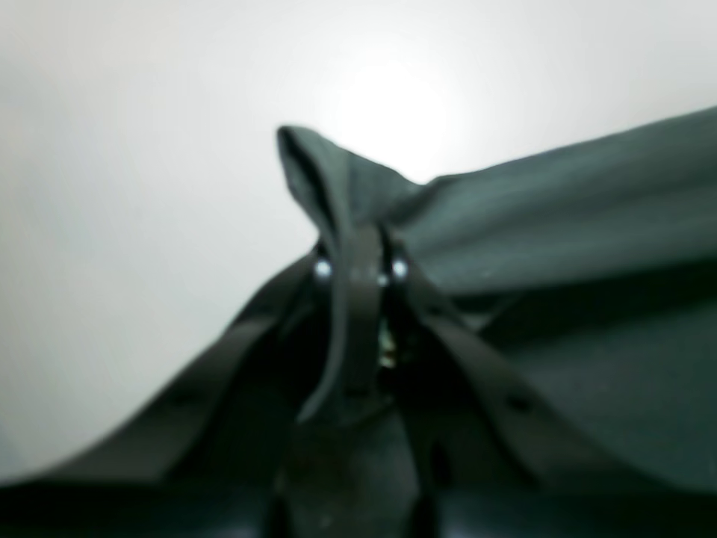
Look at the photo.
Has the surface at (234, 216) got more than 9 cm of space between it and the camera? Reply YES or NO.

YES

Quick check: how far is the surface at (641, 222) from the surface at (234, 216) (cm)? No need to be exact.

18

What distance separates the surface at (653, 229) from the camera (cm)? No need to be exact.

17

What's the distance to the surface at (100, 133) from the camera position (cm)? No need to be exact.

20

